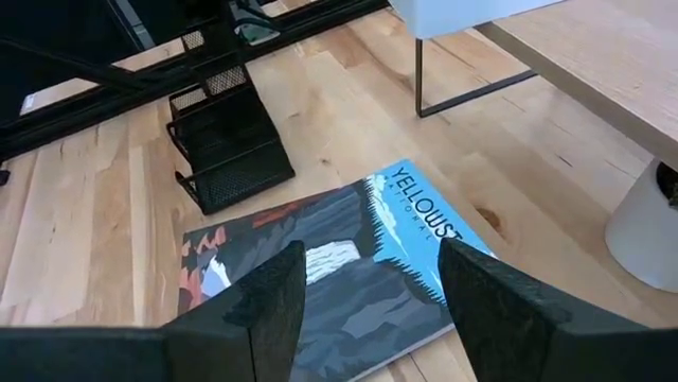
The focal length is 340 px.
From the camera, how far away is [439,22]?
21.2 cm

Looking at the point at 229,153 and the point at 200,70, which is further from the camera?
the point at 200,70

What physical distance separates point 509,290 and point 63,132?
624mm

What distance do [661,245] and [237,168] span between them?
363 millimetres

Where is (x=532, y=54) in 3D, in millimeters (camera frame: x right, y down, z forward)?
(109, -79, 194)

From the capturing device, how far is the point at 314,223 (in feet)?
1.048

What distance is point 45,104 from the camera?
570mm

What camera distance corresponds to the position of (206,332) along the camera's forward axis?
43mm

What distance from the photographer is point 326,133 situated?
403 mm

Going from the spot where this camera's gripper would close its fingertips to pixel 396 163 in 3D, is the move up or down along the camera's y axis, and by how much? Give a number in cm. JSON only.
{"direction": "up", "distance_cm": 4.8}

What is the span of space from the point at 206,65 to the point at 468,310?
518 millimetres

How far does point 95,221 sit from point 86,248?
0.036 metres

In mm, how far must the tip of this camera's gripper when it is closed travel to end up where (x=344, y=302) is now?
168

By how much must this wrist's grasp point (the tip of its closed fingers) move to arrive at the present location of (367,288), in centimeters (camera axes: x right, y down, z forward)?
(0.9, 5.5, 15.8)

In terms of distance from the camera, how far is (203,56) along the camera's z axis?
1.639 ft

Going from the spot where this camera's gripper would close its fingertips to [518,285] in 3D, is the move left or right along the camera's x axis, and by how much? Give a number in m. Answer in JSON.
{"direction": "right", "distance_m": 0.027}

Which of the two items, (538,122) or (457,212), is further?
(538,122)

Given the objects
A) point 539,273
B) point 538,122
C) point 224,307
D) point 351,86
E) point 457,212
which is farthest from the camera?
point 351,86

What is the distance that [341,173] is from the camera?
35.9 cm

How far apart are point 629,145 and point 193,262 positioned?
0.422m

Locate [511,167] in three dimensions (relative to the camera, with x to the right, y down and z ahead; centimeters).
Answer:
(16.1, -2.5, 32.6)

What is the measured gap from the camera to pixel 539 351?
0.061m

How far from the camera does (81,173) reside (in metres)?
0.439

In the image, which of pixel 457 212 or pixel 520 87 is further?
pixel 520 87

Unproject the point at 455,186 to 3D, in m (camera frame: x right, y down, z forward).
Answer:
(0.107, -0.007, 0.324)

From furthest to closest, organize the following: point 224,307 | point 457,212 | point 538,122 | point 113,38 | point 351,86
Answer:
point 113,38 → point 351,86 → point 538,122 → point 457,212 → point 224,307
